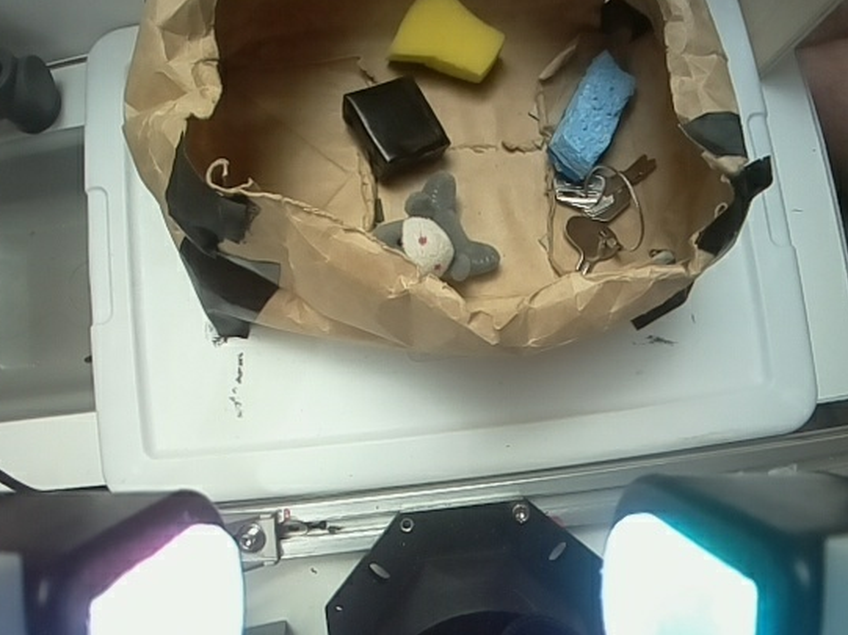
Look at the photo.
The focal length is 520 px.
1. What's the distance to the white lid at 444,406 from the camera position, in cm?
28.7 cm
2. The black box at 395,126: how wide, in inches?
1.6 in
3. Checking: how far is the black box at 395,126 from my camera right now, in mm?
273 mm
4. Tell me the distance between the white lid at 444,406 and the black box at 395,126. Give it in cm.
15.4 cm
